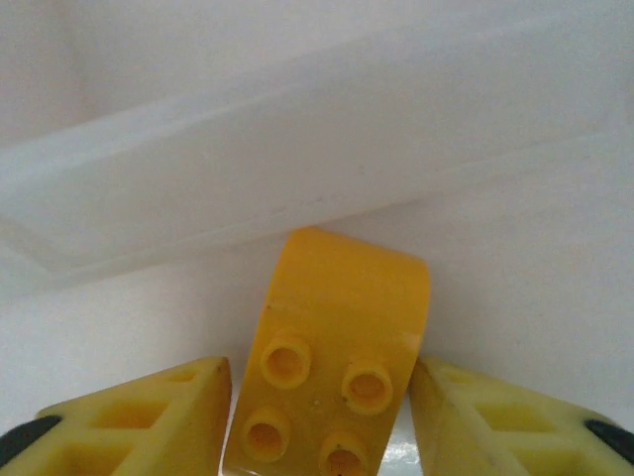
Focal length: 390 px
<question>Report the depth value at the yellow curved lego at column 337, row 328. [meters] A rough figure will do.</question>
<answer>0.07 m</answer>
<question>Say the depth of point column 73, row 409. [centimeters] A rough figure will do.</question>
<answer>7 cm</answer>
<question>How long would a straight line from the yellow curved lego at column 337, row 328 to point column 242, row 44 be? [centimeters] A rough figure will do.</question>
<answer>7 cm</answer>
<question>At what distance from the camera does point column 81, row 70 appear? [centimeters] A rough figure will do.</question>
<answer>9 cm</answer>
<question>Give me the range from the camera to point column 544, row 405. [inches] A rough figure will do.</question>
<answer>3 in</answer>
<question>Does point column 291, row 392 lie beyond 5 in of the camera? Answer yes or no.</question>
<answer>no</answer>
